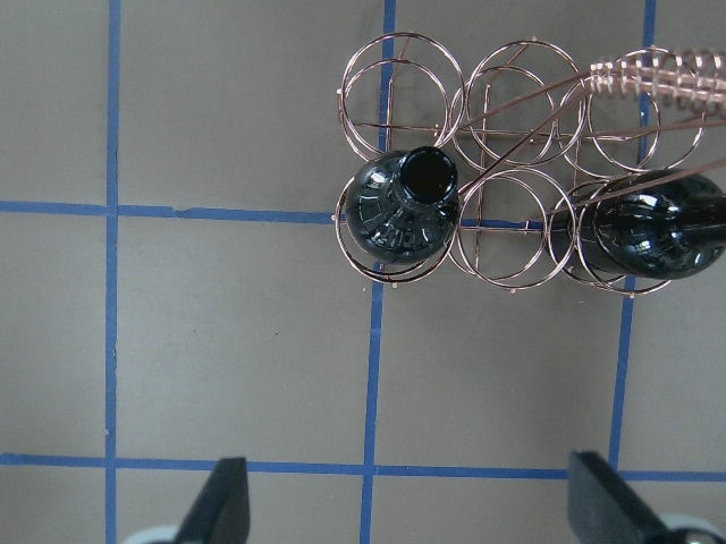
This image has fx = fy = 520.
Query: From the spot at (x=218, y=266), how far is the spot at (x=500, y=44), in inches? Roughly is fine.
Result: 13 inches
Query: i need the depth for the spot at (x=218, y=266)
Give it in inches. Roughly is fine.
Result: 19 inches
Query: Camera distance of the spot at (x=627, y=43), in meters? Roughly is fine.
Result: 0.48 meters
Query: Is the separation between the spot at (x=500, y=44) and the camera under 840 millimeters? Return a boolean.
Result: true
